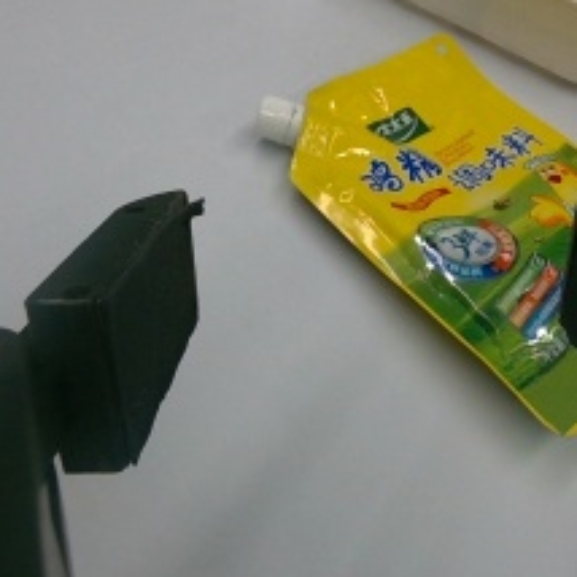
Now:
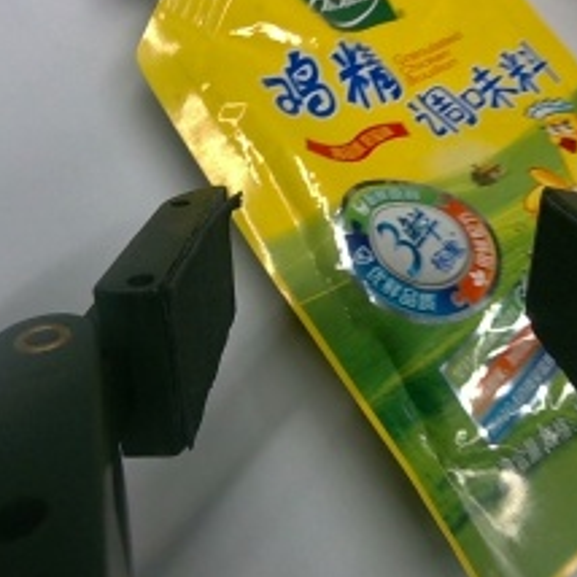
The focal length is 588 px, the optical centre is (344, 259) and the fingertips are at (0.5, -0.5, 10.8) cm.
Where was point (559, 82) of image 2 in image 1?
[543, 145]
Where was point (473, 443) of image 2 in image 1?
[519, 342]
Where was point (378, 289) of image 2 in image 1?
[448, 270]
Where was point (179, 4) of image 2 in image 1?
[306, 147]
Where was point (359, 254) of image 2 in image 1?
[433, 255]
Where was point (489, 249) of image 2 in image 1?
[510, 241]
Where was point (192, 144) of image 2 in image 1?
[329, 215]
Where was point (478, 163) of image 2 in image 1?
[496, 199]
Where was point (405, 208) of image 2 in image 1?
[455, 229]
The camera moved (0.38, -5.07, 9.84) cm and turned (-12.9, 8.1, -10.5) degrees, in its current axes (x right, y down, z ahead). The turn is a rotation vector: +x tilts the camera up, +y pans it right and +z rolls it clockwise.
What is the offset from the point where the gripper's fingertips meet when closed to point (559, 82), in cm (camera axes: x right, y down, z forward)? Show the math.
Match in image 1: (543, 145)
Lens distortion: small
With the camera's turn undone = (543, 145) rotated by (12.9, -8.1, 10.5) degrees = (494, 40)
Disparity in x = 494 - 559 = -65 px
Pixels from centre = 494 - 344 = 150 px
Depth = (focal length · move right - pixels from centre · move ahead) / disparity = (588 · 0.38 - 150 · 9.84) / (-65) = (223.44 - 1476) / (-65) = -1252.56 / (-65) = 19.3 cm
Right of the camera = (x - centre x) · depth / focal length = (559 - 344) · 19.3 / 588 = 7.1 cm
Down from the camera = (y - centre y) · depth / focal length = (82 - 259) · 19.3 / 588 = -5.8 cm
From the fingertips = (right, down, depth) - fingertips = (7.1, -5.8, 19.3) - (0.5, -0.5, 10.8) = (6.6, -5.3, 8.5) cm
Between the fingers? no
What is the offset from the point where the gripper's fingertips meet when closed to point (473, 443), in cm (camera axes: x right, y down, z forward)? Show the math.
Match in image 1: (519, 342)
Lens distortion: small
With the camera's turn undone = (519, 342) rotated by (12.9, -8.1, 10.5) degrees = (425, 231)
Disparity in y = 231 - 443 = -212 px
Pixels from centre = 231 - 259 = -28 px
Depth = (focal length · move down - pixels from centre · move ahead) / disparity = (588 · (-5.07) - (-28) · 9.84) / (-212) = (-2981.16 - (-275.52)) / (-212) = -2705.64 / (-212) = 12.8 cm
Right of the camera = (x - centre x) · depth / focal length = (473 - 344) · 12.8 / 588 = 2.8 cm
Down from the camera = (y - centre y) · depth / focal length = (443 - 259) · 12.8 / 588 = 4.0 cm
From the fingertips = (right, down, depth) - fingertips = (2.8, 4.0, 12.8) - (0.5, -0.5, 10.8) = (2.3, 4.5, 2.0) cm
Between the fingers? no
